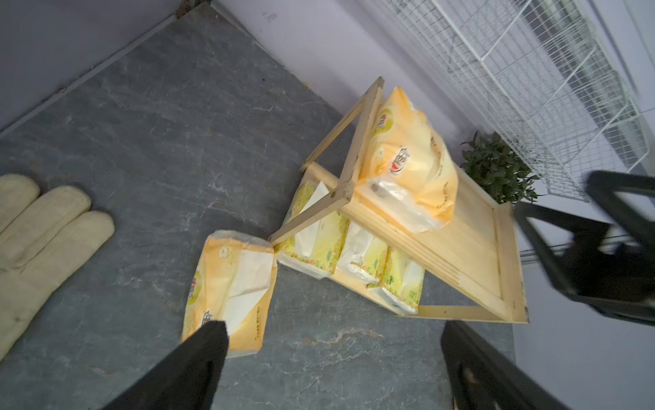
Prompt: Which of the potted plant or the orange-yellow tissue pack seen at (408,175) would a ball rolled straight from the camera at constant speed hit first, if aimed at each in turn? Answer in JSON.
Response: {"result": "the orange-yellow tissue pack"}

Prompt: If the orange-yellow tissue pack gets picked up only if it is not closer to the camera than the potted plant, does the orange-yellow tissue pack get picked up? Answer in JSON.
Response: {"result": "no"}

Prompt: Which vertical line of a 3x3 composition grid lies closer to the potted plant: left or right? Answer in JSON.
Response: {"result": "right"}

